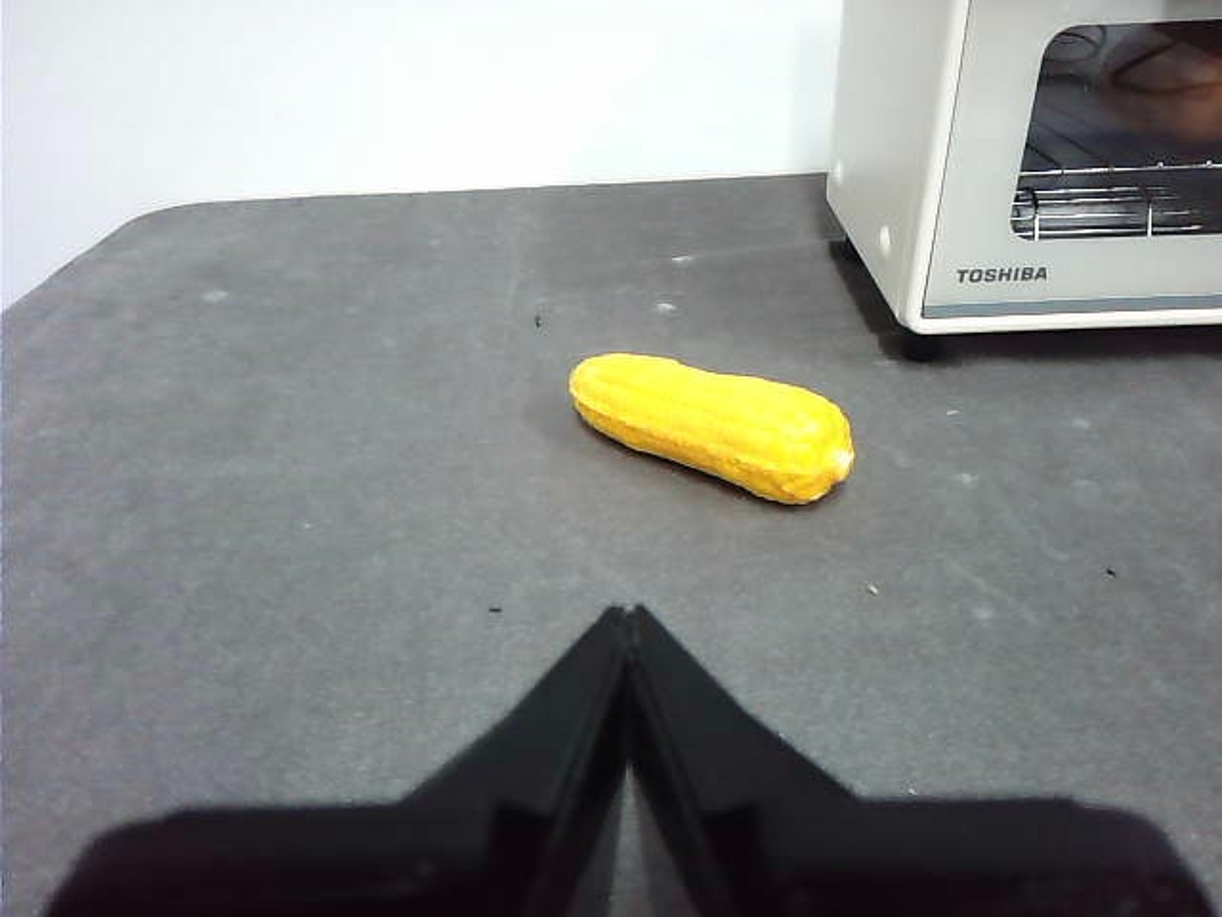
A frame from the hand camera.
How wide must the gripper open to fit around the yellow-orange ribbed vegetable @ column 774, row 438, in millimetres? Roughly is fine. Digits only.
39
